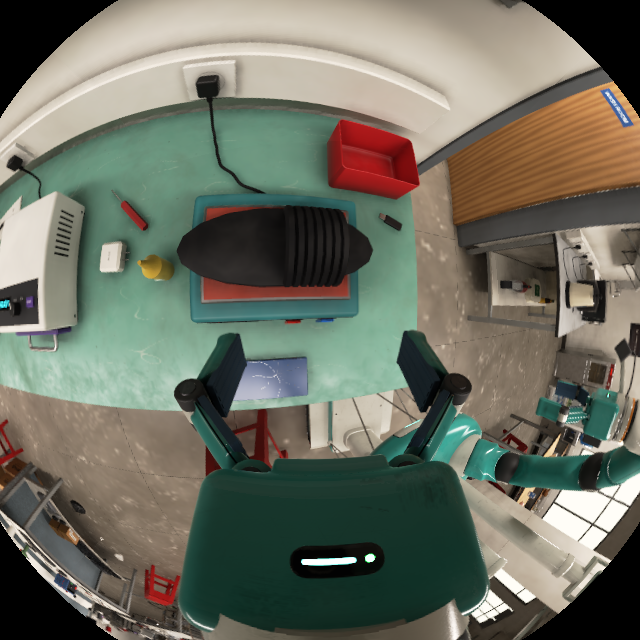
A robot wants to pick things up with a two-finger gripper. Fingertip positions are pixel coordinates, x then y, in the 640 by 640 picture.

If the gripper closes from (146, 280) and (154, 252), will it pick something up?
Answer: Yes

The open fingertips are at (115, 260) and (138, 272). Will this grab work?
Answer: No

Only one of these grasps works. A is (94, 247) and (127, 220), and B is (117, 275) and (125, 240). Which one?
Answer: B

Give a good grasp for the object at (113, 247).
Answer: [[101, 273], [135, 247]]

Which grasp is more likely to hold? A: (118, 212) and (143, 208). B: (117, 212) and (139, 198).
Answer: B

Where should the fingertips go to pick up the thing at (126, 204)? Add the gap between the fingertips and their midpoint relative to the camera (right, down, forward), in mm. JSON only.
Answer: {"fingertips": [[128, 224], [141, 208]], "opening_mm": 39, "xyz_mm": [-336, -188, 287]}

